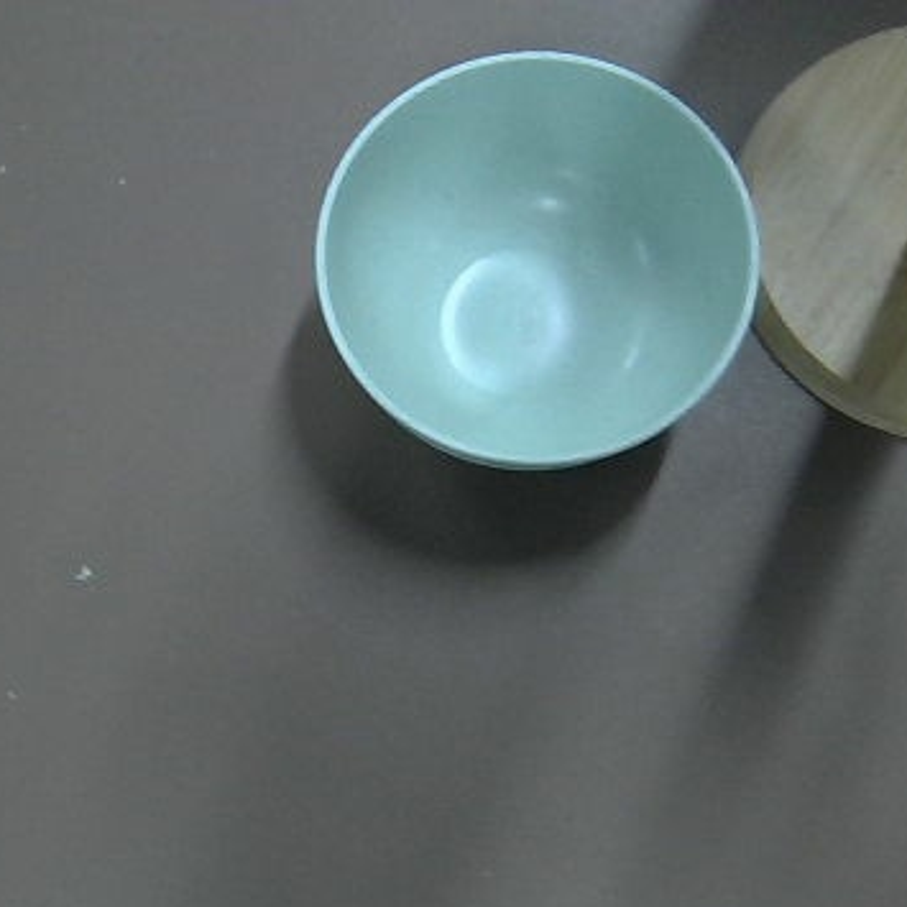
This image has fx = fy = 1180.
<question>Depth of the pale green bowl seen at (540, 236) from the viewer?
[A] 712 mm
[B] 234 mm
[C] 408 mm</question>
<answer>C</answer>
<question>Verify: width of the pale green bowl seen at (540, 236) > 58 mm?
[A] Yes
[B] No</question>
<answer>A</answer>
